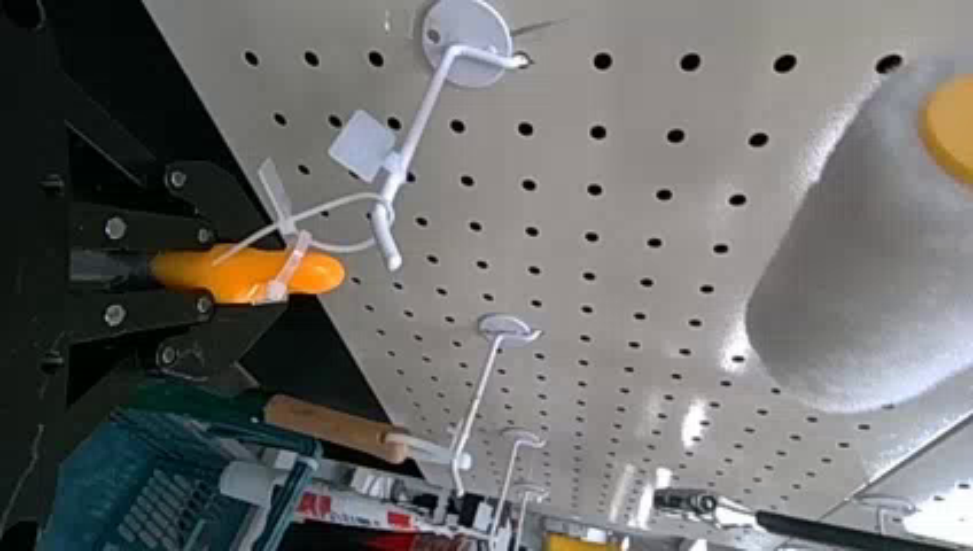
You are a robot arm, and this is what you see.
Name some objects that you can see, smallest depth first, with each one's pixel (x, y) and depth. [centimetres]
gray paint roller: [866, 301]; 8.9 cm
white metal pegboard hook: [466, 42]; 17.7 cm
wooden handled tool: [283, 412]; 29.1 cm
white metal pegboard hook: [503, 331]; 31.4 cm
white metal pegboard hook: [882, 503]; 38.3 cm
white metal pegboard hook: [522, 437]; 43.8 cm
teal plastic basket: [143, 480]; 52.9 cm
white metal pegboard hook: [528, 492]; 56.1 cm

